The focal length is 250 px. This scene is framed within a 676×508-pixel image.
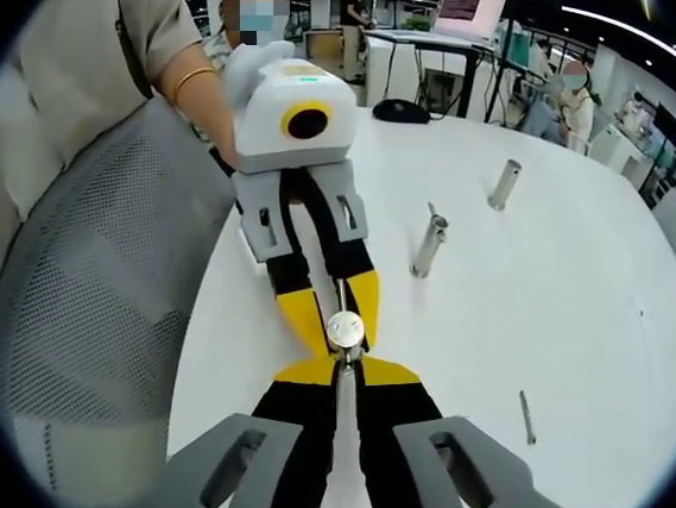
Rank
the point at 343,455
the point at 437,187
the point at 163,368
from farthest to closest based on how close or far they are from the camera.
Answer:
the point at 437,187
the point at 163,368
the point at 343,455

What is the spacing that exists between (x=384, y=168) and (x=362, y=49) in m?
3.734

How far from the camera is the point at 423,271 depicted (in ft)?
0.675

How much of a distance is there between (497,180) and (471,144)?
0.348 feet

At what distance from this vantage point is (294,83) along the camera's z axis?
4.09 inches

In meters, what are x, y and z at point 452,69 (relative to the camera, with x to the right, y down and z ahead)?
(0.881, -1.417, 1.406)

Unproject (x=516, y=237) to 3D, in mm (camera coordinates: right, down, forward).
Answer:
(207, -18, 239)

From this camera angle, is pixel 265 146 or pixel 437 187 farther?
pixel 437 187

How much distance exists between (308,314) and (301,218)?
0.146 m

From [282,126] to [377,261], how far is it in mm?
143

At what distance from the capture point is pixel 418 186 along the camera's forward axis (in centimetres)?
29.1

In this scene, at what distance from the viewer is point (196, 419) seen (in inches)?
5.41

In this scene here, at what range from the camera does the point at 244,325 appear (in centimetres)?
18.8

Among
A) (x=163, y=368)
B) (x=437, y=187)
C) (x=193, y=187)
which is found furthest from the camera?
(x=437, y=187)

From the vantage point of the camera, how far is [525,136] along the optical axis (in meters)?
0.431

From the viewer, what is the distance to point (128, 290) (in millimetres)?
181

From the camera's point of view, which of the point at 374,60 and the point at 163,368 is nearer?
the point at 163,368

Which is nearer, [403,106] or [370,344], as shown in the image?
[370,344]

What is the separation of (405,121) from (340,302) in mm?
394

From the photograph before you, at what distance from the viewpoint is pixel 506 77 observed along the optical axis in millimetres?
1249

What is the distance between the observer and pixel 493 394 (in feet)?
0.474

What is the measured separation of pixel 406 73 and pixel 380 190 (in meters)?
1.903

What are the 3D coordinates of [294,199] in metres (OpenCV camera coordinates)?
(-0.034, -0.043, 0.192)
